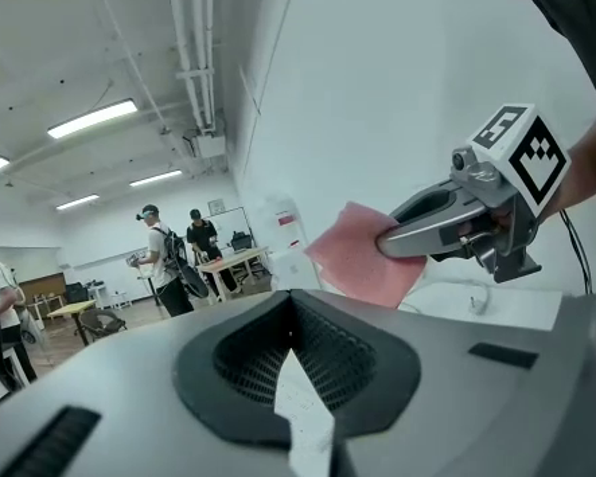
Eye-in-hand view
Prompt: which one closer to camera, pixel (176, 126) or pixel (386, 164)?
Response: Pixel (386, 164), it seems.

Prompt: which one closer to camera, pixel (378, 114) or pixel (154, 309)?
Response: Pixel (378, 114), it seems.

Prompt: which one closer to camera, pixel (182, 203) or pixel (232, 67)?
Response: Pixel (232, 67), it seems.

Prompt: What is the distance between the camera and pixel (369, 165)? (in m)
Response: I'd say 0.77 meters.

